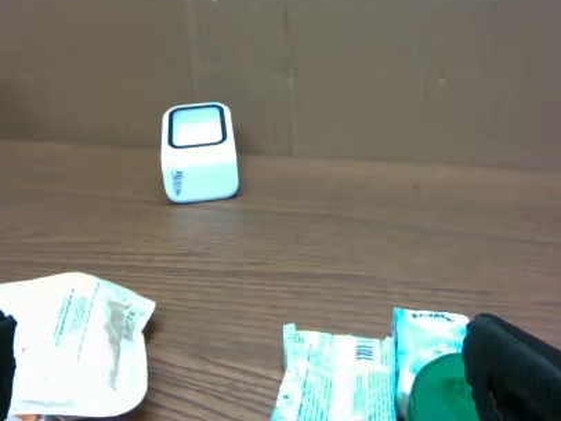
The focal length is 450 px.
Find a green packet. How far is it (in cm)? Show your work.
Pixel: (339, 380)
Edges: (286, 372), (394, 372)
Span in pixels = 394 - 286 = 108 px
Real span ≈ 6.7 cm
Distance = focal length * real span / span in pixels = 450 * 6.7 / 108 = 27.9 cm
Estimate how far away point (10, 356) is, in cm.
9.5
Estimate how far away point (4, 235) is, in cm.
50.9
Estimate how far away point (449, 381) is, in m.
0.199
